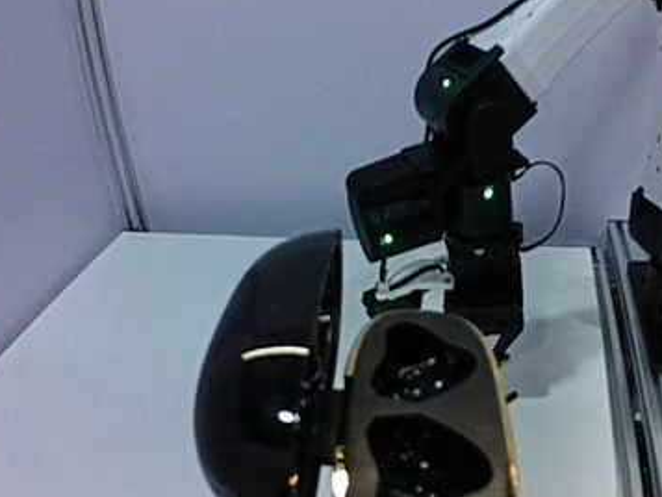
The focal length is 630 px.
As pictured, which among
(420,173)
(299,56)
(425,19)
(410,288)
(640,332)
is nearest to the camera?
(420,173)

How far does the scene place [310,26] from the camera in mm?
792

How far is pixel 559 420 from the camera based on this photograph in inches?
21.00

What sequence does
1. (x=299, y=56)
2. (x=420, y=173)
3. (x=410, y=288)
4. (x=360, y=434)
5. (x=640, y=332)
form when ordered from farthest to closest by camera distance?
1. (x=299, y=56)
2. (x=640, y=332)
3. (x=410, y=288)
4. (x=420, y=173)
5. (x=360, y=434)

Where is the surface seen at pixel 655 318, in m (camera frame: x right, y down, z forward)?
(0.341, 0.077, 0.604)

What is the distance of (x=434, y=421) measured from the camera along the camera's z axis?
0.08 metres

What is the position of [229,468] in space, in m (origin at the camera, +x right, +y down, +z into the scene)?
(-0.015, 0.031, 0.086)

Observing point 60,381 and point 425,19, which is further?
point 425,19

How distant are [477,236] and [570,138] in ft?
1.22

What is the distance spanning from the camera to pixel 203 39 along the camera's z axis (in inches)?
33.14

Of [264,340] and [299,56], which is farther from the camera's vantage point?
[299,56]

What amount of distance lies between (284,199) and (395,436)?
0.86 metres

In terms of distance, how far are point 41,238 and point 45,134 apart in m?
0.14

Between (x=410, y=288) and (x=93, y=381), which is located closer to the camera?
(x=410, y=288)

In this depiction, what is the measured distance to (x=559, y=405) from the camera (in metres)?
0.55

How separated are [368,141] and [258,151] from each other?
0.542 ft

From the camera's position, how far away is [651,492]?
44.4 centimetres

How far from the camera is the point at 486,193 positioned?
460mm

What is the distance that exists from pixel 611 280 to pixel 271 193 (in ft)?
1.63

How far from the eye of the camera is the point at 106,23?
0.87 m

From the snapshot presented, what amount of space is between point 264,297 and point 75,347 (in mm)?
705

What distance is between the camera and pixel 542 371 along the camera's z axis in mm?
594

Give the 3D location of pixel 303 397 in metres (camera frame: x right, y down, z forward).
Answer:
(-0.004, 0.020, 0.083)
